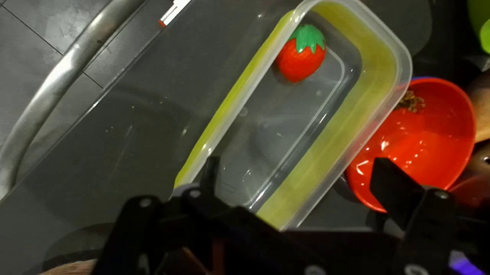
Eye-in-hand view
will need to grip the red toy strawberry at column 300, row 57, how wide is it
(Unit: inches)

1.5 in

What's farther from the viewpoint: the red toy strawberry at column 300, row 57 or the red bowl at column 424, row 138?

The red bowl

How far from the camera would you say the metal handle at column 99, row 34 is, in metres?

0.301 m

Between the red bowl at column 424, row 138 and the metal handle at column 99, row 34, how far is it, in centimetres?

37.6 cm

